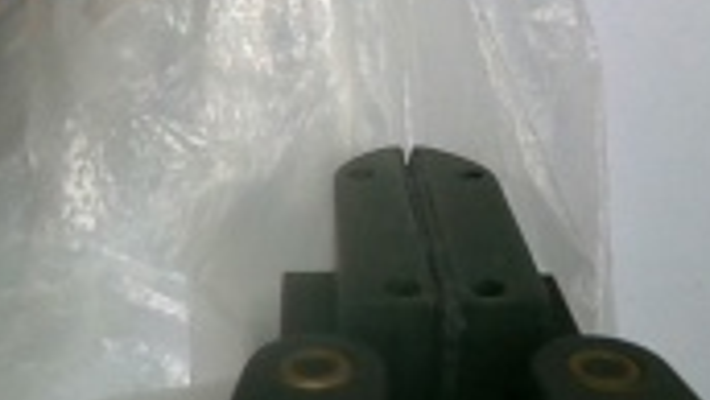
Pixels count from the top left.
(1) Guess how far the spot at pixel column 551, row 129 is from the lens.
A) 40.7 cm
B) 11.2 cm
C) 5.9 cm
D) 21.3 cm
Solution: B) 11.2 cm
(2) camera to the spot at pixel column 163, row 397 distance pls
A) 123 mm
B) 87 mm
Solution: B) 87 mm
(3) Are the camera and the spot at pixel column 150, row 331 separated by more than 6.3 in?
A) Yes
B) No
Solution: B) No
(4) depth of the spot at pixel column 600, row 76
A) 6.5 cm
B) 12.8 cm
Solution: B) 12.8 cm
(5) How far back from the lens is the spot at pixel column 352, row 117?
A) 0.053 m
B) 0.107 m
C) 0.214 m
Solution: B) 0.107 m
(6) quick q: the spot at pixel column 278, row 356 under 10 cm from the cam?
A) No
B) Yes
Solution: B) Yes
